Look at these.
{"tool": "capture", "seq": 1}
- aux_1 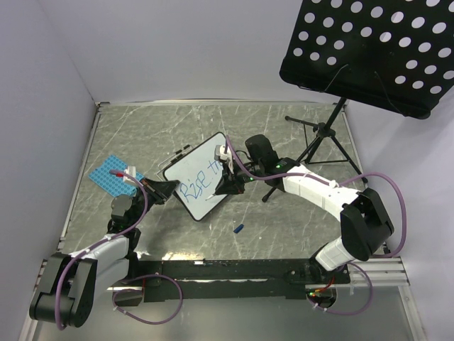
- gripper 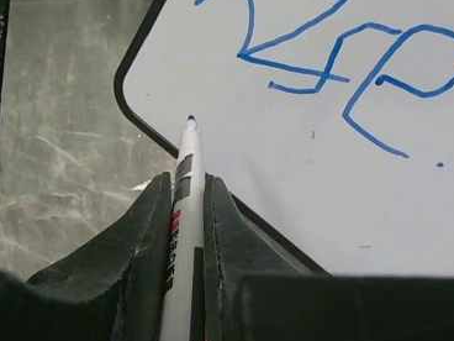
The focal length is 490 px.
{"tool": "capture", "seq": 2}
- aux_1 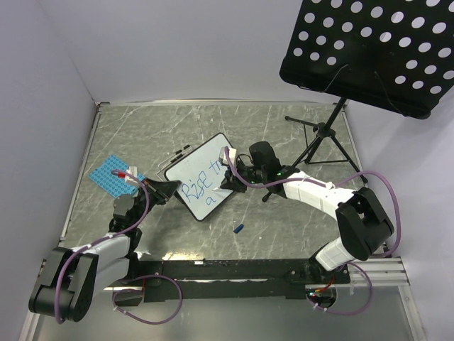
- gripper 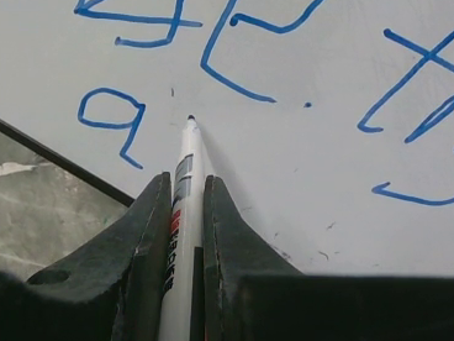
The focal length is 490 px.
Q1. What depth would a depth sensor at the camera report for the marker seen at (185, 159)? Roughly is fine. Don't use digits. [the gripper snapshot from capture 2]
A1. sixteen centimetres

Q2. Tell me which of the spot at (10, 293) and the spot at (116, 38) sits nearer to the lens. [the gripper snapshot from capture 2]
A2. the spot at (10, 293)

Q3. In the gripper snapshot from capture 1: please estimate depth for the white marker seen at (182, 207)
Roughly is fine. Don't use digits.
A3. thirteen centimetres

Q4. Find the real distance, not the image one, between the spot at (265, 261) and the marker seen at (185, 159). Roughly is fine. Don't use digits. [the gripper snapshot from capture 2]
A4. eight centimetres

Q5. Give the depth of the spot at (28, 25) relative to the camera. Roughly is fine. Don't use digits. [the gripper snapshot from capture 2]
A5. nineteen centimetres

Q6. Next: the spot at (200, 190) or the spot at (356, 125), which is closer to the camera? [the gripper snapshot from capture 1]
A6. the spot at (200, 190)

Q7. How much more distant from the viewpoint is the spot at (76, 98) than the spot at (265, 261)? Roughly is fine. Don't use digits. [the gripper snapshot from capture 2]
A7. twelve centimetres

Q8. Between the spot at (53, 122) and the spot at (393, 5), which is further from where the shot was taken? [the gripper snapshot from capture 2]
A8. the spot at (53, 122)

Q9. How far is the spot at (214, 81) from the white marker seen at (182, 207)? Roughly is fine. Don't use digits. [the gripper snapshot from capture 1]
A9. eleven centimetres

